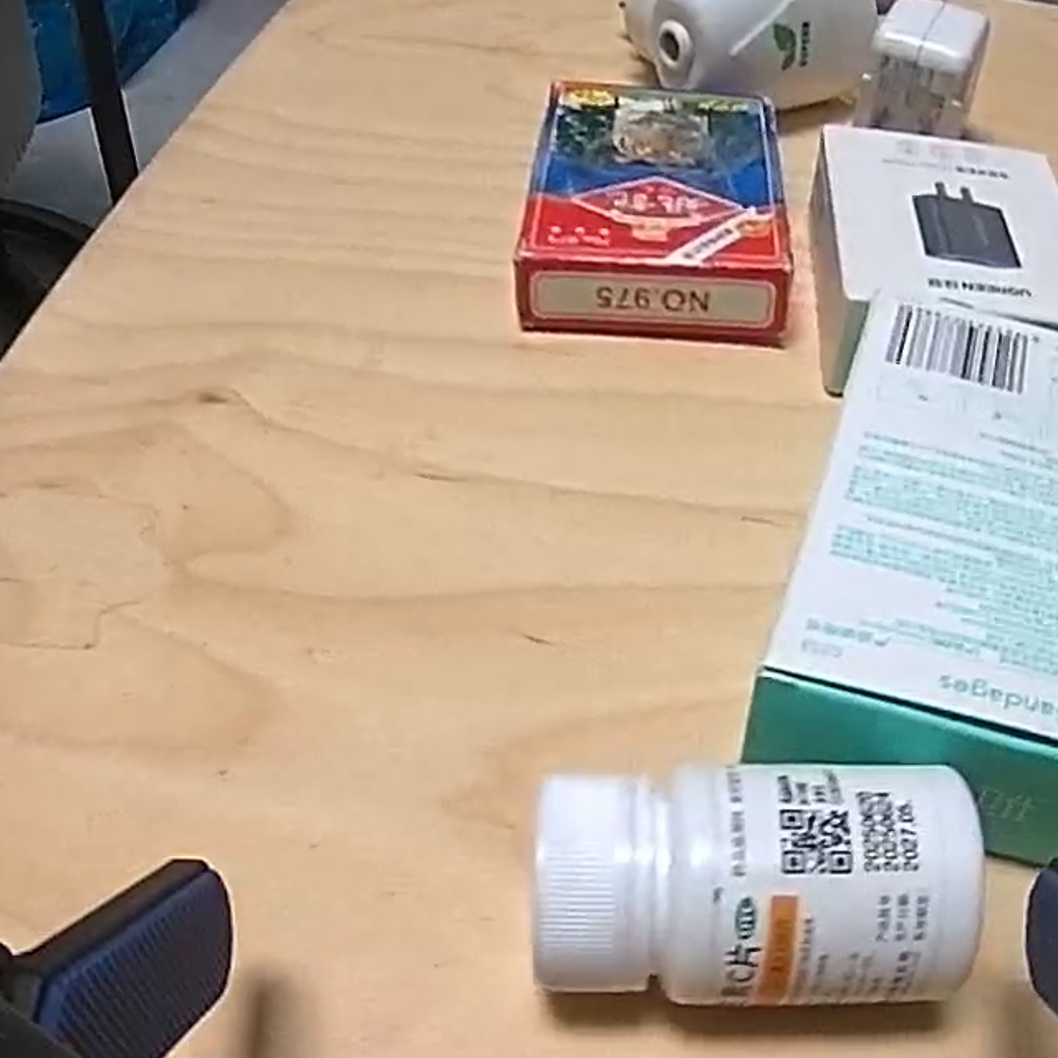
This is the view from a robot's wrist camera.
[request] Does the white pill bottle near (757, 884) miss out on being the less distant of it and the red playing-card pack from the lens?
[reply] no
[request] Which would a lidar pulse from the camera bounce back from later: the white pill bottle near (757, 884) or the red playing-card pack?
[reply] the red playing-card pack
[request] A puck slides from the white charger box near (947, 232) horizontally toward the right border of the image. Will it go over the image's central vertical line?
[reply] no
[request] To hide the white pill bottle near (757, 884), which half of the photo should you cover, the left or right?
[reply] right
